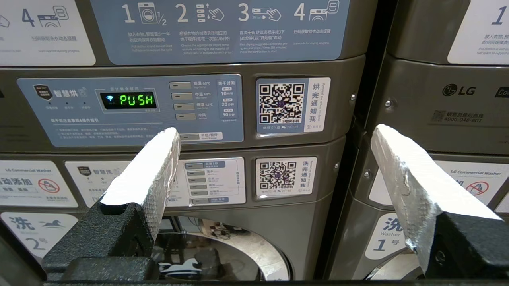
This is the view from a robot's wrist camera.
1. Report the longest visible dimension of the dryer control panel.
27.9 centimeters
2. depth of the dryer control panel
34.9 centimeters
